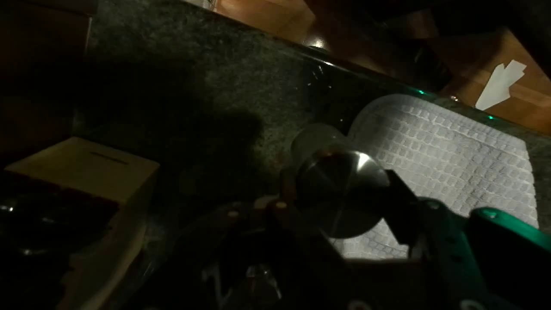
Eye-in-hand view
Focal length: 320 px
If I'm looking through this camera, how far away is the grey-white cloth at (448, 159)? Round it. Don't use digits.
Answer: Forty-one centimetres.
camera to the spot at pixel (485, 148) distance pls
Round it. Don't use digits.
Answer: Forty centimetres.
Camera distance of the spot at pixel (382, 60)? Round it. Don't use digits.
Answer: One hundred twenty-six centimetres.
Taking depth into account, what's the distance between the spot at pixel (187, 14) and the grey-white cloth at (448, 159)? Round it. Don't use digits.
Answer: Thirty-six centimetres.
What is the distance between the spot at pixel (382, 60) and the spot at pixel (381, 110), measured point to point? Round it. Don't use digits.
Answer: Ninety-seven centimetres.
